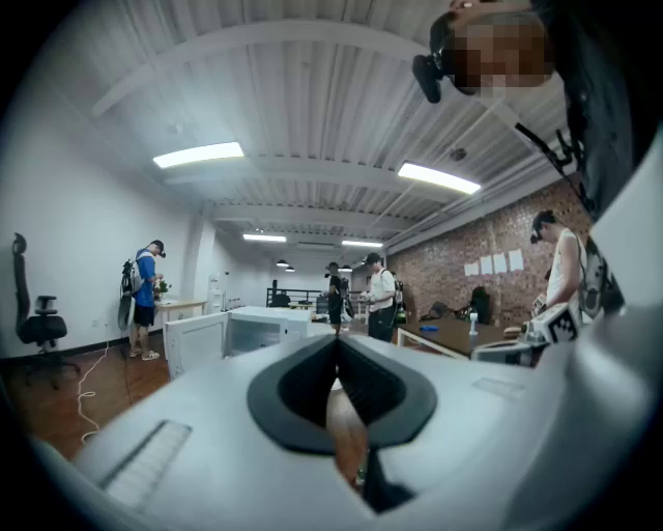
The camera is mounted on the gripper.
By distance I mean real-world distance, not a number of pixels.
* **dist point [402, 203] to point [447, 210]:** 1.00m
* **closer one (point [205, 323], point [447, 210]):** point [205, 323]
* **range delta point [402, 203] minus point [221, 318]:** 2.57m
* **distance camera to point [304, 141]:** 1.74m
* **greater camera distance (point [312, 305], point [402, 246]):** point [402, 246]
* **point-to-point distance point [402, 246]–point [312, 305]:** 3.32m
